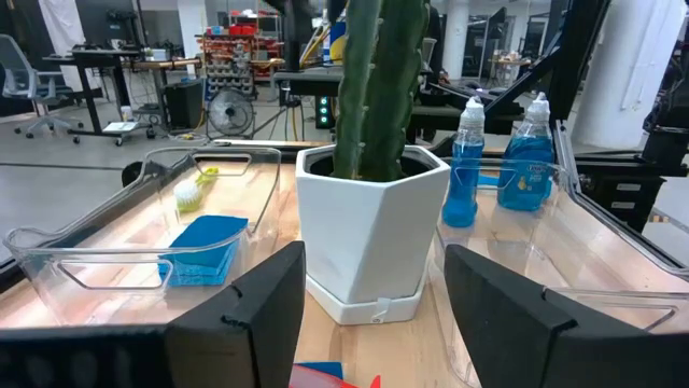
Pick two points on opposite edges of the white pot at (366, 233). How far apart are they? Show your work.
Physical size: about 12.0 cm
Opposite edges: (300, 234), (433, 234)
Apparent size = 433 - 300 = 133 px
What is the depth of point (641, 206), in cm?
75.7
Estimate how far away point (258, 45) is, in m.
3.713
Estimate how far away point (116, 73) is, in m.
3.139
